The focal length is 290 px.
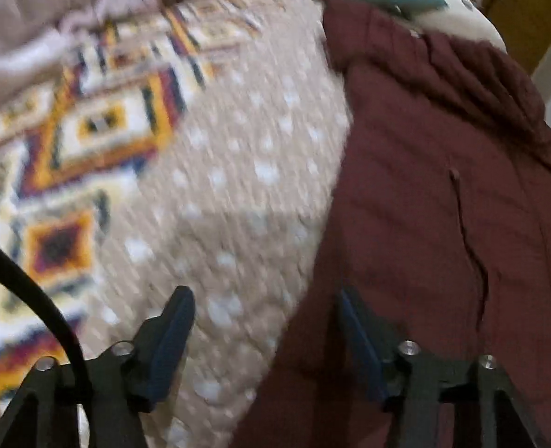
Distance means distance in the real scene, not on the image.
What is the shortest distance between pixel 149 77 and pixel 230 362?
10.32 inches

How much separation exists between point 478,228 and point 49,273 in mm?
293

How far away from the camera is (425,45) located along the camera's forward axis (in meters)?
0.312

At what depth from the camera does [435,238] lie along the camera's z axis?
0.164 metres

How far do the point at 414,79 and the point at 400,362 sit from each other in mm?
323

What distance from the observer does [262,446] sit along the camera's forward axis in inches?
4.00

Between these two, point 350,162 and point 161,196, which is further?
point 350,162

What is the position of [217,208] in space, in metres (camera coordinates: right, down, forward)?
(-0.035, -0.009, 0.171)

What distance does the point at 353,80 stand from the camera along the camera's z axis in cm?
26.3

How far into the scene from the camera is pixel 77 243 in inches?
5.69

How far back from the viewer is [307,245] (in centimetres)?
17.1

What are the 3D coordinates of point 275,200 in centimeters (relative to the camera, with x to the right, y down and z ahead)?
(0.0, -1.5, 18.4)

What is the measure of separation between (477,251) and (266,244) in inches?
5.80

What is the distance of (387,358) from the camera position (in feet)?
0.237

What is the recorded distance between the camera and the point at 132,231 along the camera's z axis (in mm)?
150

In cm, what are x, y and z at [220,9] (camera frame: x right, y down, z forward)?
(-9.6, -38.5, 40.1)

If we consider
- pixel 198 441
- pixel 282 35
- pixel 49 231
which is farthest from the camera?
pixel 282 35

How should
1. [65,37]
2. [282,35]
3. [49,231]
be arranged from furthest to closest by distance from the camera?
[282,35]
[65,37]
[49,231]

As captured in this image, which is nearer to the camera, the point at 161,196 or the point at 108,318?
the point at 108,318

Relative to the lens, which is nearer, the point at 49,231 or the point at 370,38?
the point at 49,231

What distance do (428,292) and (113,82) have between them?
319mm

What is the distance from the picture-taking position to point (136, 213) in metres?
0.157

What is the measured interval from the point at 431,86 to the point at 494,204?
17.0cm
